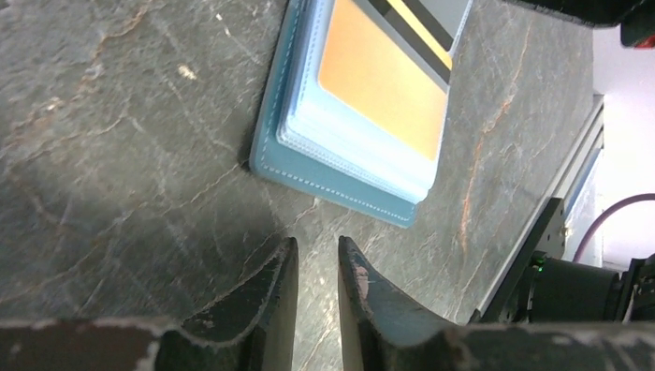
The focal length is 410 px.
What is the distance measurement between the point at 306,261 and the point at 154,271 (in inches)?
2.41

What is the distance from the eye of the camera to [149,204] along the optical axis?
112mm

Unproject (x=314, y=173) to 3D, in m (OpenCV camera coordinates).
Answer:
(-0.005, -0.004, 0.146)

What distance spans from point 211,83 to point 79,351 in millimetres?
102

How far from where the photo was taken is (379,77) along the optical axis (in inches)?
6.19

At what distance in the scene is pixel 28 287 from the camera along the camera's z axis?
0.093m

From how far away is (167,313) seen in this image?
0.390 feet

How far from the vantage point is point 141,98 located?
0.108 m

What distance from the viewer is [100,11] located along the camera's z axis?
3.88 inches

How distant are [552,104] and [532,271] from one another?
0.495ft

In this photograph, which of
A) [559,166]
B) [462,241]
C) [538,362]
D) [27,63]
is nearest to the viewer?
[538,362]

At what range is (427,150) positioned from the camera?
7.37 inches

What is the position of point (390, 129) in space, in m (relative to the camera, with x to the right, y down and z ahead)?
(0.026, -0.023, 0.165)

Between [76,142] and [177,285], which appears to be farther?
[177,285]

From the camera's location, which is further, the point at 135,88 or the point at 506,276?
the point at 506,276

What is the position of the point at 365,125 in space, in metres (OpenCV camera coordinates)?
(0.014, -0.023, 0.153)

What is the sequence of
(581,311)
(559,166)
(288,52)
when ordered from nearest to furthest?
(288,52), (581,311), (559,166)

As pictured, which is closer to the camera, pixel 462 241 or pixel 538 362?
pixel 538 362

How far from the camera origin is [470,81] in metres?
0.246

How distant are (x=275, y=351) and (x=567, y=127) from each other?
1.402ft

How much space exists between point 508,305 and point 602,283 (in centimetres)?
6.9

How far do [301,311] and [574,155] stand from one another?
406 mm

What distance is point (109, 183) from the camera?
10.4 centimetres
